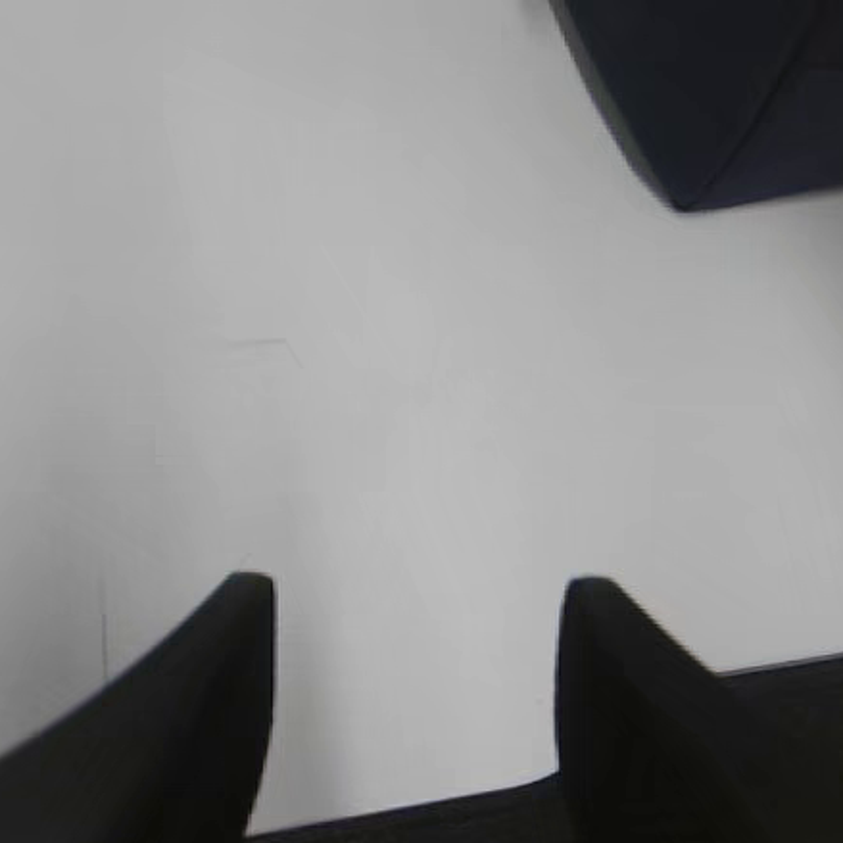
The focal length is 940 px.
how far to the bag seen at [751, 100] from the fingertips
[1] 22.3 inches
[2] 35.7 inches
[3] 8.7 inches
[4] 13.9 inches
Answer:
[4]
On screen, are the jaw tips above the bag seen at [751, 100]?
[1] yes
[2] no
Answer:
[2]
